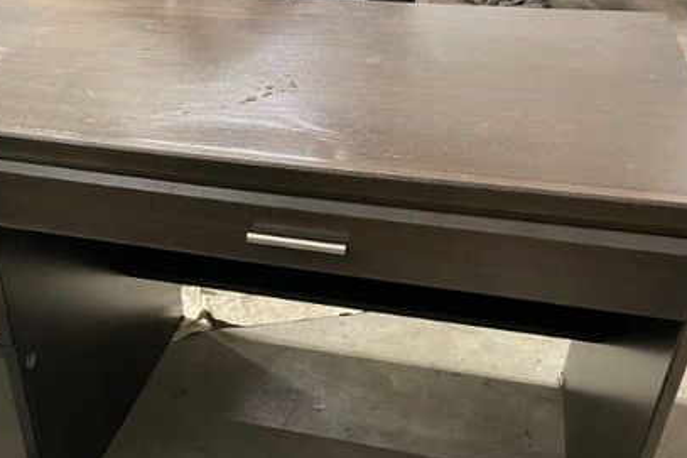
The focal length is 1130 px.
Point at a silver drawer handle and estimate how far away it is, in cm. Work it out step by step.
Pixel: (296, 244)
Edges: (245, 237), (345, 250)
Span in pixels = sqrt((345 - 245)^2 + (250 - 237)^2) = 101 px
Physical span: about 13.5 cm
Depth = focal length * physical span / span in pixels = 1130 * 13.5 / 101 = 151.0 cm
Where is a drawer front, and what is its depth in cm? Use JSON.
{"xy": [355, 240], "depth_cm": 150.2}
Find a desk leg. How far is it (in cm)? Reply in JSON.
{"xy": [618, 438], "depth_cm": 168.4}
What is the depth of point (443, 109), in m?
1.574
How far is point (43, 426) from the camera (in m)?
1.817
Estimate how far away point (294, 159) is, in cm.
148.4
